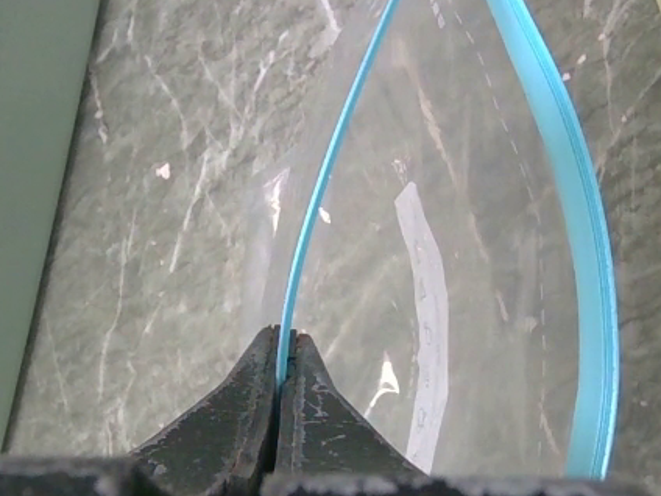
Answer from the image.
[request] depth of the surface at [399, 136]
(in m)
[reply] Roughly 0.378 m.
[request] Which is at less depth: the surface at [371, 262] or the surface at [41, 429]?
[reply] The surface at [371, 262] is closer.
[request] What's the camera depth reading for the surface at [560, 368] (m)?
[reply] Roughly 0.310 m.
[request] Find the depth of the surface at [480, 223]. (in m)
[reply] Somewhere near 0.345 m.
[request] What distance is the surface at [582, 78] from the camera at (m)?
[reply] I'd estimate 0.329 m.
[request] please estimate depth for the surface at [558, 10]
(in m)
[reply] It's about 0.339 m away.
